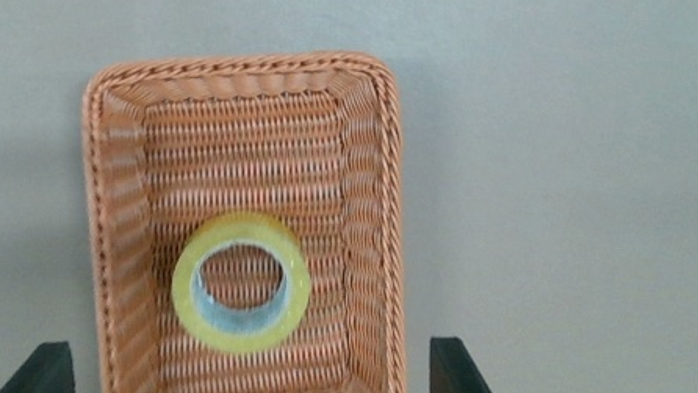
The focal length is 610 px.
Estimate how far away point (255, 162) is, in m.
0.532
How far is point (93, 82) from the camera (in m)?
0.462
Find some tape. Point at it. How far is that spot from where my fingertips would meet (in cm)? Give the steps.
Where the fingertips would meet: at (251, 349), depth ≈ 16.4 cm
Tape: at (238, 338), depth ≈ 50.2 cm
Forward = object depth − fingertip depth = 50.2 − 16.4 = 33.8 cm
Right of the fingertips ≈ -3.3 cm
Down from the fingertips ≈ 11.4 cm
Distance = √(forward² + right² + down²) = √(33.8² + (-3.3)² + 11.4²) = 35.8 cm
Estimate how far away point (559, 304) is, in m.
0.559
